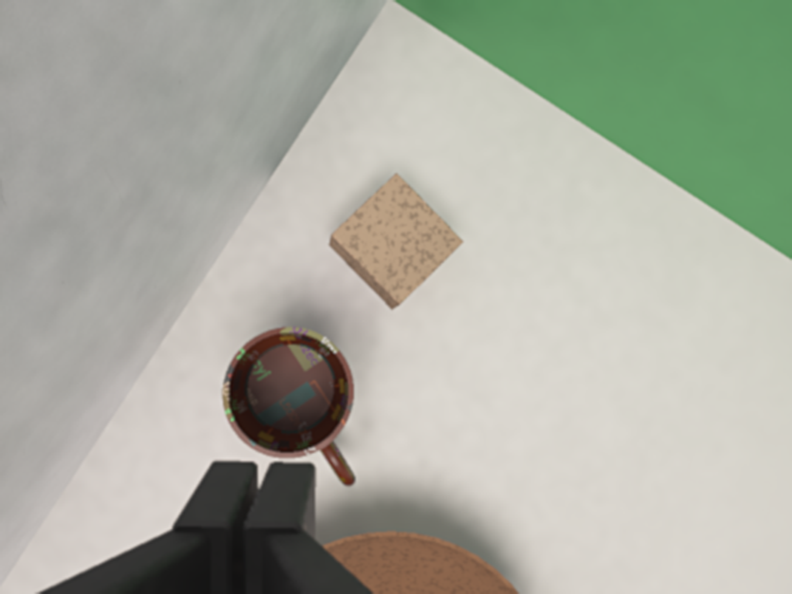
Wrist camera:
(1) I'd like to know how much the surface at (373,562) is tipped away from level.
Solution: 47°
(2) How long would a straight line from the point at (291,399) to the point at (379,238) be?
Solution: 14 centimeters
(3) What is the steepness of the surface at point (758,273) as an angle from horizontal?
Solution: 0°
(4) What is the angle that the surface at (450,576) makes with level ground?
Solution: 48°
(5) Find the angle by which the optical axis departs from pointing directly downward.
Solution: 10°
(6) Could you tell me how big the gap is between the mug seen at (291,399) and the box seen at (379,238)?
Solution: 6 centimeters
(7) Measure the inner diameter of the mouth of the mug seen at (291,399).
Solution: 7 centimeters
